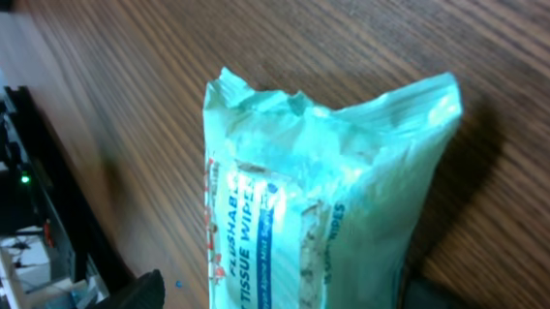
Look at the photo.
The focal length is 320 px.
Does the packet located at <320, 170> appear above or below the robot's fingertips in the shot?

Above

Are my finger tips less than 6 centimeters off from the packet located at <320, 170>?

Yes

